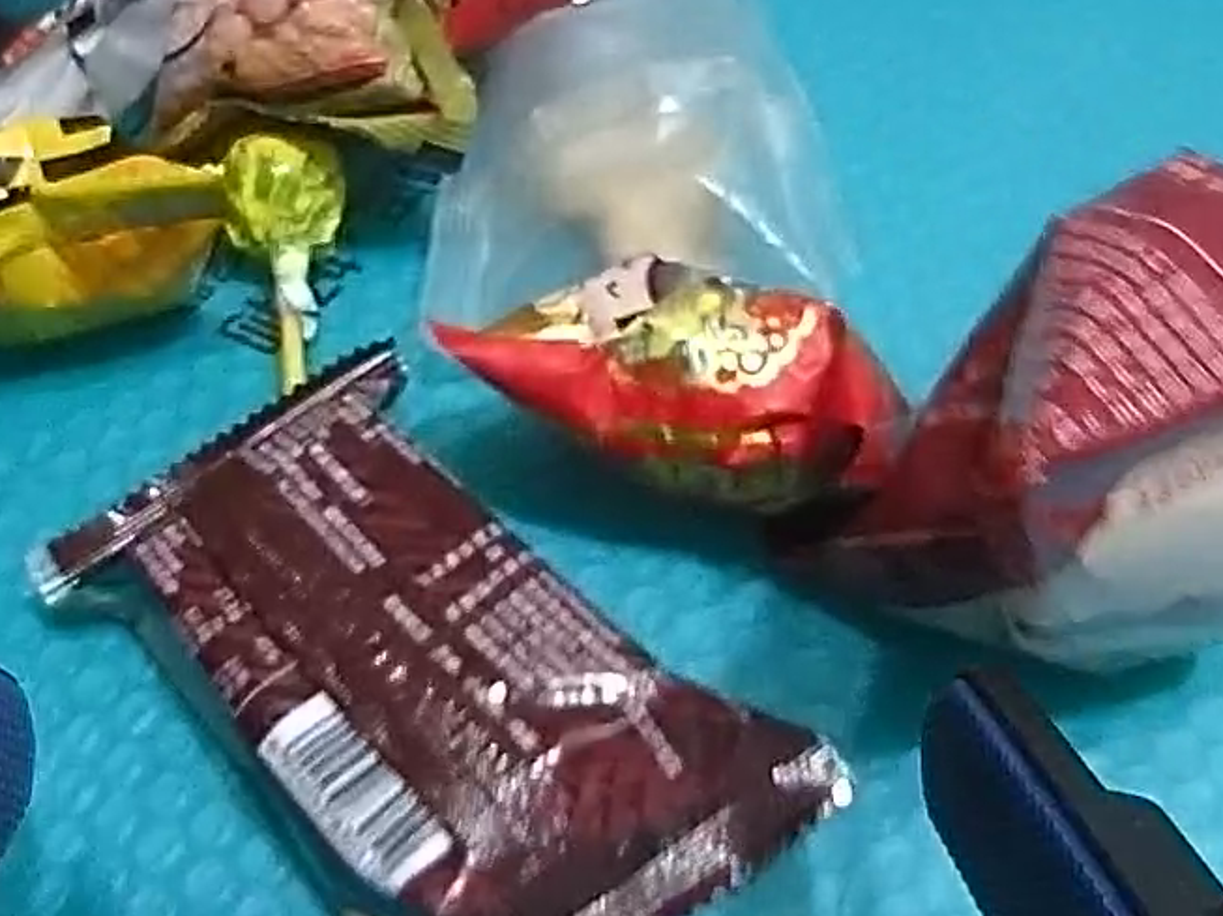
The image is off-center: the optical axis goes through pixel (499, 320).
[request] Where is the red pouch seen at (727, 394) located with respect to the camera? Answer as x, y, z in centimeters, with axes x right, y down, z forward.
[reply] [3.3, 0.7, 15.4]
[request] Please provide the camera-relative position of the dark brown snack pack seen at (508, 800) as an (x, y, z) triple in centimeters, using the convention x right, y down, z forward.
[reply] [0.3, 5.3, 12.6]
